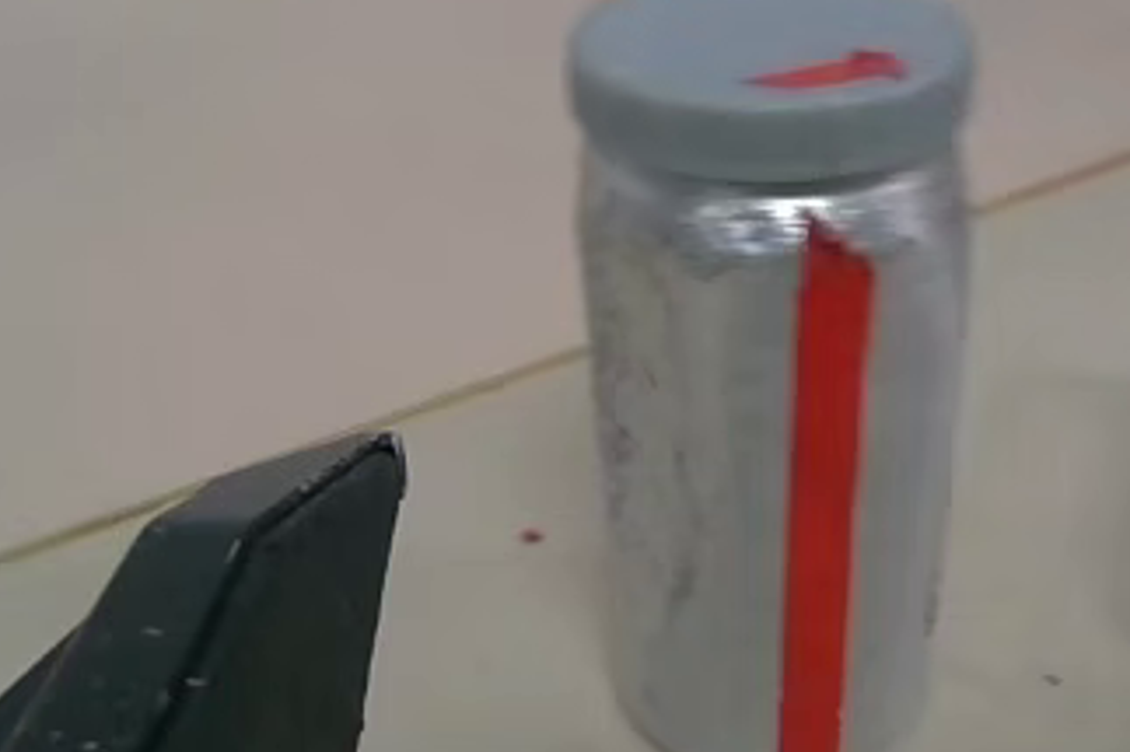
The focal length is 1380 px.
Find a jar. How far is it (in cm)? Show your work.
Location: (778, 417)
Edge pixels: (592, 374), (960, 374)
Size in pixels = 960 - 592 = 368 px
Physical size ~ 4.9 cm
Distance from the camera = focal length * physical size / size in pixels = 1380 * 4.9 / 368 = 18.4 cm
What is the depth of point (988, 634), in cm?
23.1
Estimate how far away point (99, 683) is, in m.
0.066
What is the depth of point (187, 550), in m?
0.075
